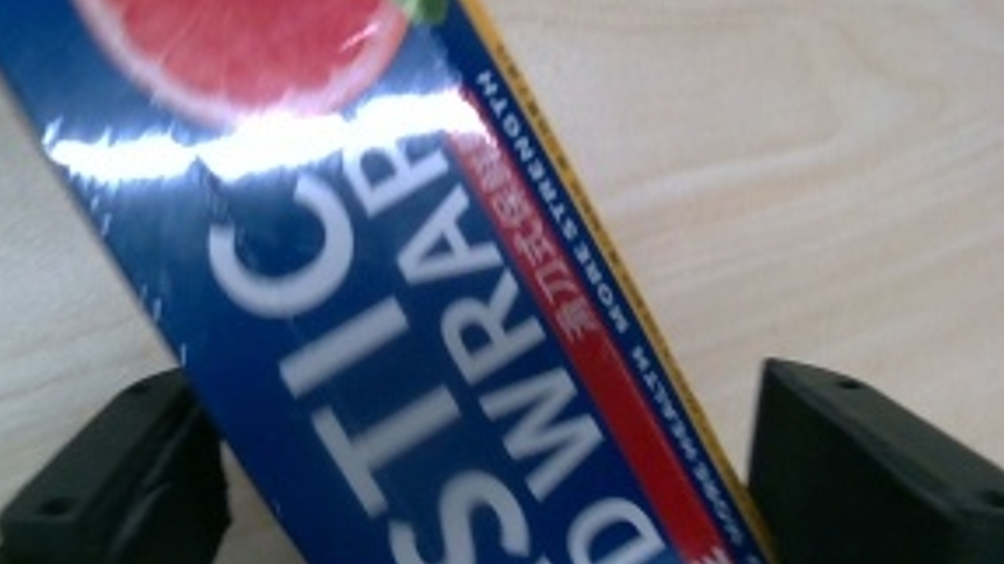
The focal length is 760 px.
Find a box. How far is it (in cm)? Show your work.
Position in the image: (442, 376)
Edge pixels: (238, 461), (592, 241)
Size in the image = √((592 - 238)² + (461 - 241)²) = 417 px
Actual size ≈ 4.5 cm
Distance = focal length · actual size / size in the image = 760 · 4.5 / 417 = 8.2 cm
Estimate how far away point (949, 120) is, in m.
0.17
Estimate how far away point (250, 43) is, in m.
0.08
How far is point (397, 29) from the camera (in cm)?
7.9
